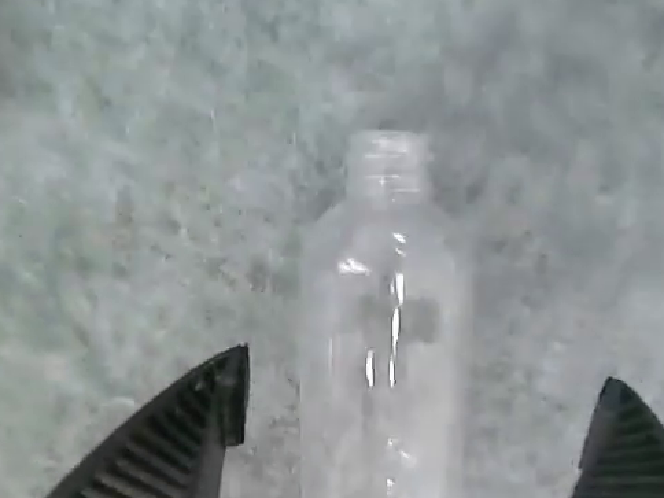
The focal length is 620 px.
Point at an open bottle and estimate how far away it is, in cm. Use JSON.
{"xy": [386, 339], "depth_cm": 18.1}
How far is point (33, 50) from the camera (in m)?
0.152
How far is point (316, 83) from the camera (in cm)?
16.2
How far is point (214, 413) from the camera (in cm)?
11.0
